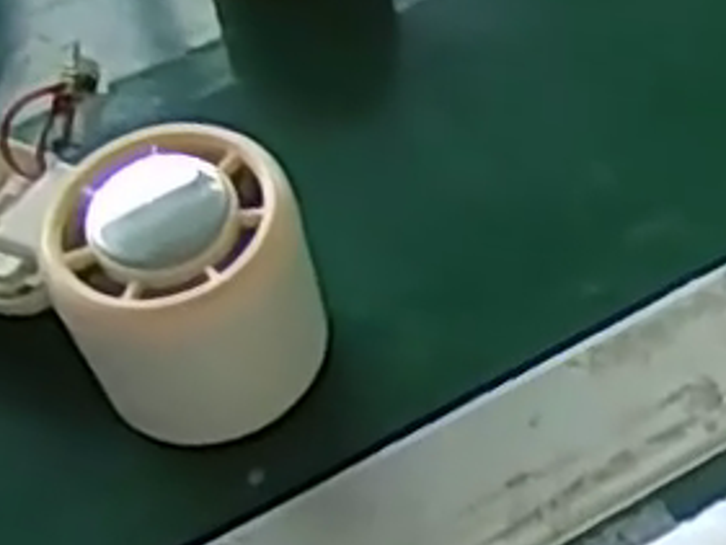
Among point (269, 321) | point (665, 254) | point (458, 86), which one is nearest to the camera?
point (269, 321)

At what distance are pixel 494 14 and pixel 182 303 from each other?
15.9 cm

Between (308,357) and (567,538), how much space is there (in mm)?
76

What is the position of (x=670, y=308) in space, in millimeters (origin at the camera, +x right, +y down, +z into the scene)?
(75, 9, 374)

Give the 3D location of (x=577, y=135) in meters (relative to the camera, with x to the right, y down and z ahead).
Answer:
(0.058, -0.037, 0.417)

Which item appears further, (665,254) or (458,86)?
(458,86)

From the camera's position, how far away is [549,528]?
1.141 feet

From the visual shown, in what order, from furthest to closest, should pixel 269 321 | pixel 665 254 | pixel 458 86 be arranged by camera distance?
pixel 458 86
pixel 665 254
pixel 269 321

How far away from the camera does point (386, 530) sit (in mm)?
354

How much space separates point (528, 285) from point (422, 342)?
0.031 meters

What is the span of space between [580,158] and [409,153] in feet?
0.152

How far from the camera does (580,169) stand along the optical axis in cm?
40.9

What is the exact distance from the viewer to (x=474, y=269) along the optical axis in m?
0.397

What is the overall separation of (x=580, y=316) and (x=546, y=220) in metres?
0.029

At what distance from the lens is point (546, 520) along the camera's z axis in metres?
0.349

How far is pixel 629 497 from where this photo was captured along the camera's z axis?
34.9cm

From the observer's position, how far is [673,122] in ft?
1.352

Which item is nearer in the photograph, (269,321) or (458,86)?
(269,321)

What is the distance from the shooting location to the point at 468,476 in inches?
14.05

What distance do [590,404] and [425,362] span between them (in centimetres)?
4.4

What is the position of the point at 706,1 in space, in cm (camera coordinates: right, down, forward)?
(9.9, -7.9, 43.9)

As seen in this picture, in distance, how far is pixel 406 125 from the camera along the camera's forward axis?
0.430m
